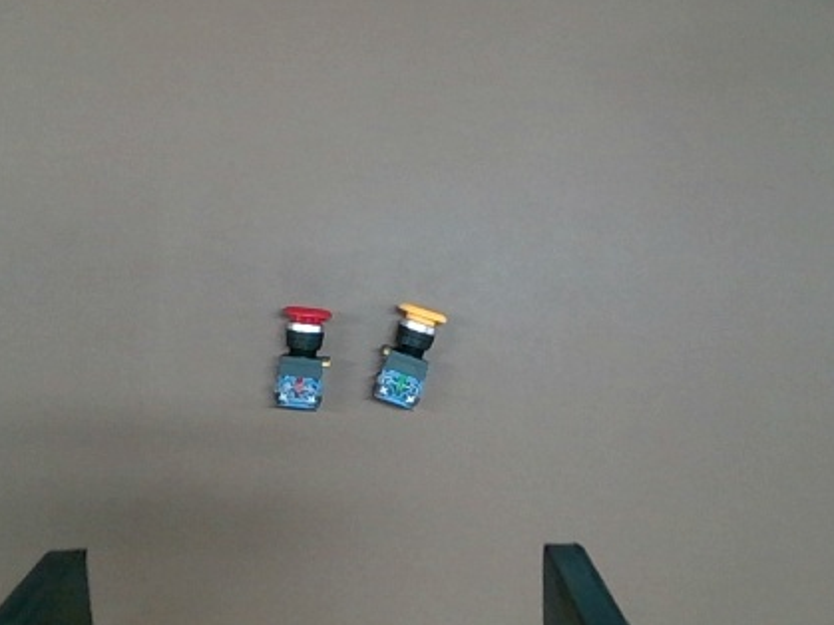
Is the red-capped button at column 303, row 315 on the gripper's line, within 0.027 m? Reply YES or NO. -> NO
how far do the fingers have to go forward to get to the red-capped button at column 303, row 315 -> The red-capped button at column 303, row 315: 431 mm.
